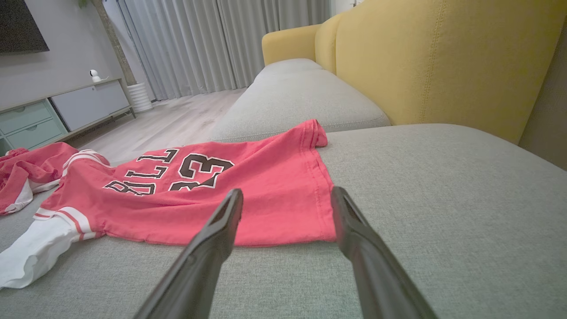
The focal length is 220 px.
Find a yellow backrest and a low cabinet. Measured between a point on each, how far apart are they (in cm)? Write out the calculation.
Yellow backrest: at (443, 57), depth ≈ 46.3 cm
Low cabinet: at (67, 106), depth ≈ 187.3 cm
Offset in the image plane ≈ 232.4 cm
Depth offset = 187.3 - 46.3 = 141.0 cm
Distance = √(offset in the image plane² + depth offset²) = √(232.4² + 141.0²) = 271.8 cm
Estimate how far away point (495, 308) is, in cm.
14.2
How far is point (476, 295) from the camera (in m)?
0.15
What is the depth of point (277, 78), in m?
1.25
